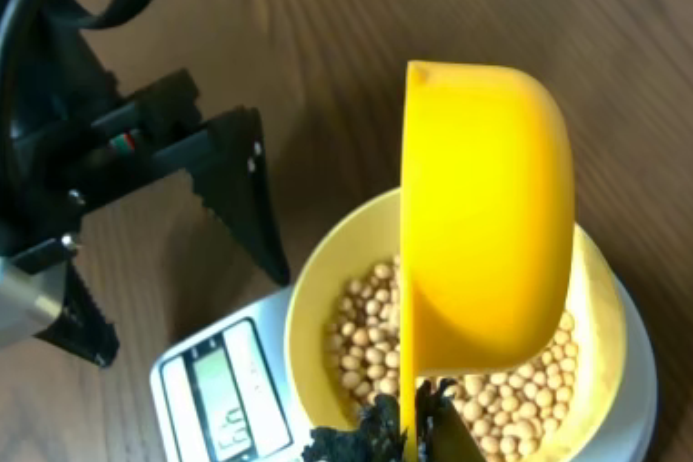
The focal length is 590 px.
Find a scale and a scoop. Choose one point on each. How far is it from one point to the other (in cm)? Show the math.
Scale: at (233, 422), depth ≈ 27.0 cm
Scoop: at (488, 173), depth ≈ 9.4 cm
Offset in the image plane ≈ 12.9 cm
Depth offset = 27.0 − 9.4 = 17.6 cm
Total distance = √(offset in the image plane² + depth offset²) = √(12.9² + 17.6²) = 21.8 cm
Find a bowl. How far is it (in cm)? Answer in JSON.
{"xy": [362, 241], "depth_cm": 24.0}
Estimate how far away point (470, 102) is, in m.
0.098
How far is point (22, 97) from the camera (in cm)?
20.5
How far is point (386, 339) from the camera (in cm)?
23.7
